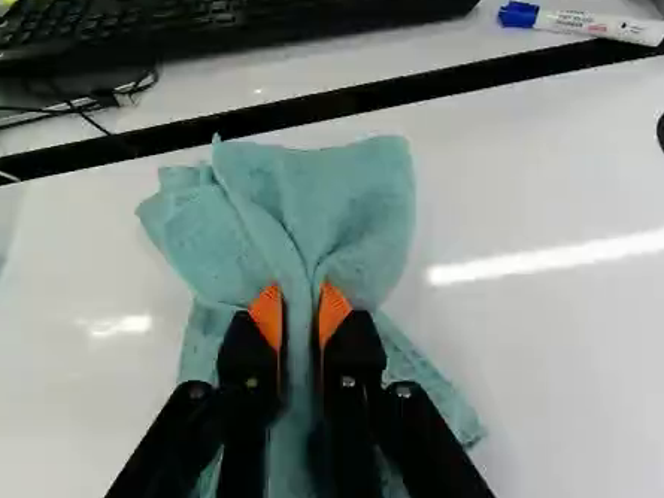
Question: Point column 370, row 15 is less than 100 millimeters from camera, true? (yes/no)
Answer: No

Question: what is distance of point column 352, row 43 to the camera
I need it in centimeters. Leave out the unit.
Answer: 31.3

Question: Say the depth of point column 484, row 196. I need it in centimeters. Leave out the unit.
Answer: 24.6

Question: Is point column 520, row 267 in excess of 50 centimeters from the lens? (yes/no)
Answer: No

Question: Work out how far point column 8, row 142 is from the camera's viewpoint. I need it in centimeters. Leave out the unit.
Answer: 27.6

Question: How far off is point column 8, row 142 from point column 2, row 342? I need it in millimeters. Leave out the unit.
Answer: 180

